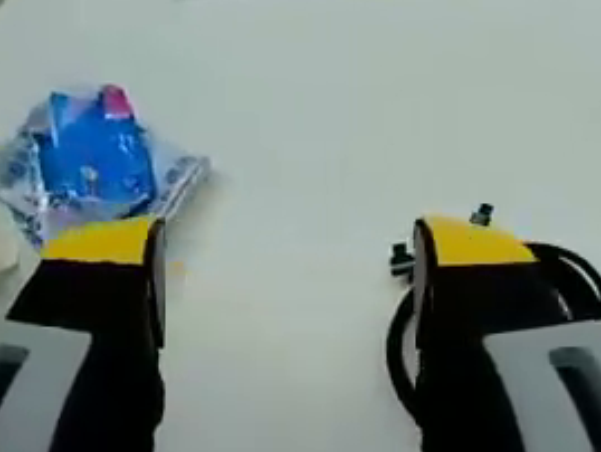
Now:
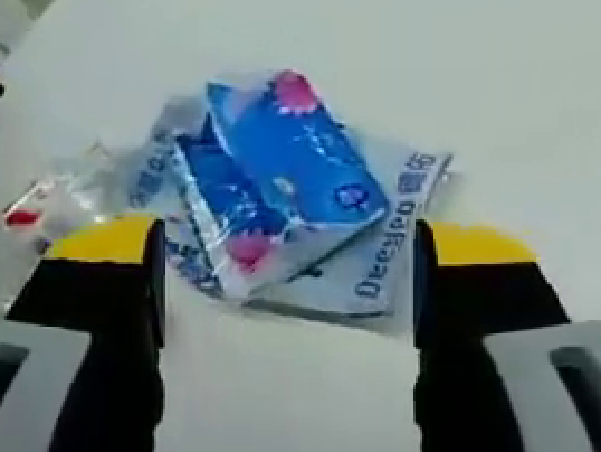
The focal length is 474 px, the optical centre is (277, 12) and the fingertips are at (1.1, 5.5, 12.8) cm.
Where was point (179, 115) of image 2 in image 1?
[39, 117]
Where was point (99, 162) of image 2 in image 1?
out of view
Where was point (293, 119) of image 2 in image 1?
[113, 123]
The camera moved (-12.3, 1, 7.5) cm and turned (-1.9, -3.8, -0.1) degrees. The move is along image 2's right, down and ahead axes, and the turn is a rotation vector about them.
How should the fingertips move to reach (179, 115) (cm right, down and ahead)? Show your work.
Same point in image 1: (39, 117)
Lens distortion: too large to triangulate
Depth ≈ 33.7 cm
Right of the camera ≈ -7.2 cm
Down from the camera ≈ 7.6 cm
From the fingertips = (right, down, depth) - fingertips = (-7.2, 7.6, 33.7) - (1.1, 5.5, 12.8) = (-8.3, 2.1, 20.9) cm
Is that point where the fingertips would close? no
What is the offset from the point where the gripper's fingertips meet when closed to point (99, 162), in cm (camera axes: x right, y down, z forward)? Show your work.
Same point in image 1: out of view, so can't triangulate
Depth ≈ 31.7 cm
Right of the camera ≈ -13.1 cm
Down from the camera ≈ 11.0 cm
From the fingertips = (right, down, depth) - fingertips = (-13.1, 11.0, 31.7) - (1.1, 5.5, 12.8) = (-14.2, 5.5, 18.9) cm
Is that point where the fingertips would close? no
